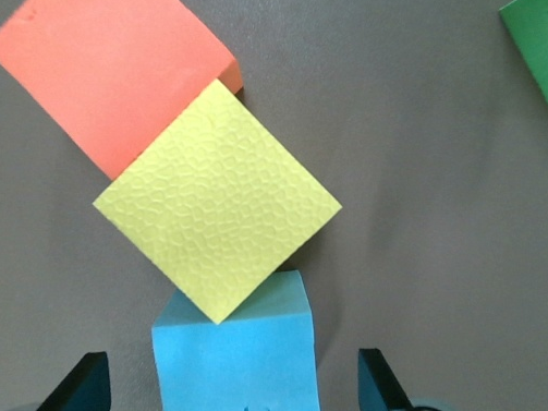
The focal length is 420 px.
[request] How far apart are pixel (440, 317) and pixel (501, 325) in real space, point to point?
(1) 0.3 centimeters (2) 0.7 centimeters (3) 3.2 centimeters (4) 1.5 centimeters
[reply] (3) 3.2 centimeters
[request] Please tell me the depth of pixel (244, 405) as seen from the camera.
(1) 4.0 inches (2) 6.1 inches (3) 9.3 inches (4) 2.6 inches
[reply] (2) 6.1 inches
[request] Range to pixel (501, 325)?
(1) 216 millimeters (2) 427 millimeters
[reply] (1) 216 millimeters
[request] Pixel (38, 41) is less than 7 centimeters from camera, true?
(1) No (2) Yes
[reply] (1) No
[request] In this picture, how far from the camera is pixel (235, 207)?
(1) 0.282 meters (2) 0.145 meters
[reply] (2) 0.145 meters
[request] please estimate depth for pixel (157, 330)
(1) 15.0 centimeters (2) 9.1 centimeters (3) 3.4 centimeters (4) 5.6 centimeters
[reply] (1) 15.0 centimeters
